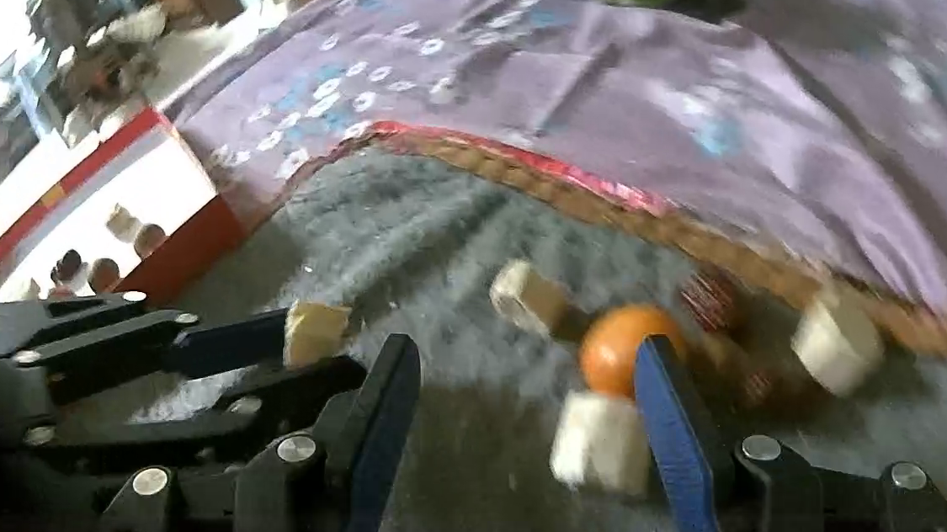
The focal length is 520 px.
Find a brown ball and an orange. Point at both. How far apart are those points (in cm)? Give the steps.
Brown ball: pixel (104, 273), depth: about 23.6 cm
Orange: pixel (609, 346), depth: about 15.5 cm
Offset across the image: about 27.6 cm
Depth offset = 23.6 - 15.5 = 8.1 cm
Total distance = sqrt(offset across the image^2 + depth offset^2) = sqrt(27.6^2 + 8.1^2) = 28.8 cm
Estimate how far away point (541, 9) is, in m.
0.391
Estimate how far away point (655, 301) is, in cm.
18.8
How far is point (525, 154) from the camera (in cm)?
25.3
